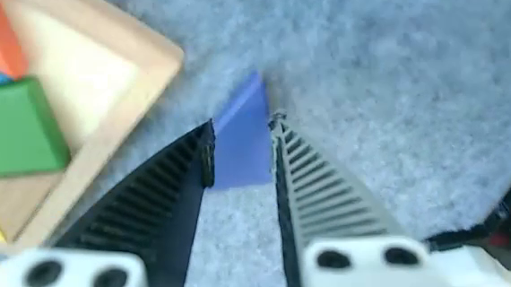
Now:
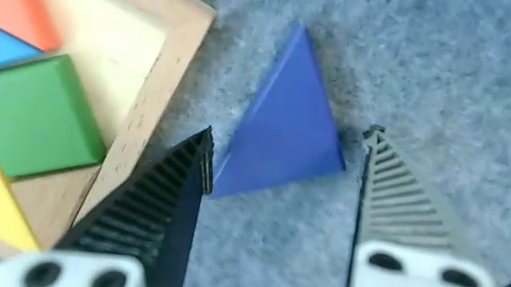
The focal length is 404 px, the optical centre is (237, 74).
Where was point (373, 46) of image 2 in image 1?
[315, 89]
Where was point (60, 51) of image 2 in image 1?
[27, 72]
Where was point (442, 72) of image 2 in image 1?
[365, 111]
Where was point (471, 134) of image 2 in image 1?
[379, 155]
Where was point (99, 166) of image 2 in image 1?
[64, 170]
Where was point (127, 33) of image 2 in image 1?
[97, 63]
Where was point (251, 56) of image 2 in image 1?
[211, 90]
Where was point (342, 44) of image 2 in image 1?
[290, 86]
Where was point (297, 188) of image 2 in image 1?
[239, 187]
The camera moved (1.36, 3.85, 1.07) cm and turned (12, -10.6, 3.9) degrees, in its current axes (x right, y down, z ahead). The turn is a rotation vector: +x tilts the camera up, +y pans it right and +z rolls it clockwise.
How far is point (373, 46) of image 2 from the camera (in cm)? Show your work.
Match in image 1: (315, 89)
Lens distortion: small
Corrected for the turn = (315, 89) rotated by (-12, 10.6, -3.9) degrees = (404, 171)
Shift in y = 171 - 46 = 125 px
Pixels from centre = 171 - 74 = 97 px
Depth = (focal length × move down - pixels from centre × move ahead) / shift = (404 × 3.85 - 97 × 1.07) / 125 = (1555.4 - 103.79) / 125 = 1451.61 / 125 = 11.6 cm
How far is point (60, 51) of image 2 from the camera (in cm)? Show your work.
Match in image 1: (27, 72)
Lens distortion: small
Corrected for the turn = (27, 72) rotated by (-12, 10.6, -3.9) degrees = (114, 166)
Shift in y = 166 - 51 = 115 px
Pixels from centre = 166 - 74 = 92 px
Depth = (focal length × move down - pixels from centre × move ahead) / shift = (404 × 3.85 - 92 × 1.07) / 115 = (1555.4 - 98.44) / 115 = 1456.96 / 115 = 12.7 cm
